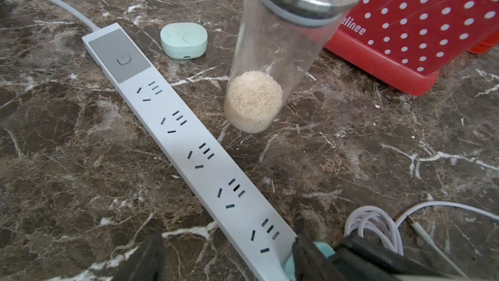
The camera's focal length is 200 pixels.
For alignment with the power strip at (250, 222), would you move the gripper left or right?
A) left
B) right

B

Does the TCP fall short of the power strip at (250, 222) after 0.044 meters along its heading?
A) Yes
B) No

A

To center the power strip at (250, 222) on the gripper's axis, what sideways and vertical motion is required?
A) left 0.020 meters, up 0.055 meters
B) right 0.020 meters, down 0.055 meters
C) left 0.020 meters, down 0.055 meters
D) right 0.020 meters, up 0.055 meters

B

